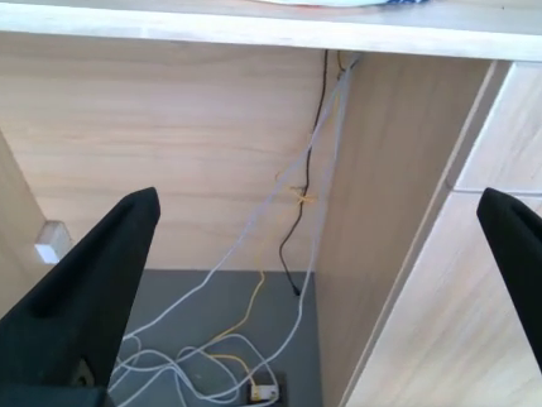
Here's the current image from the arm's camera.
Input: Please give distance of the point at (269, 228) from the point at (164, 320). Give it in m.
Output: ~0.398 m
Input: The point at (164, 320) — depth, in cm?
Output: ~120.1 cm
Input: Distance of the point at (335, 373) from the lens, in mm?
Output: ~905 mm
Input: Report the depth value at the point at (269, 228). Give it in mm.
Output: ~1172 mm
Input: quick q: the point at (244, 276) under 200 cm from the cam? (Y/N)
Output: Y
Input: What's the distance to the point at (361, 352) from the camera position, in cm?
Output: ~69.6 cm
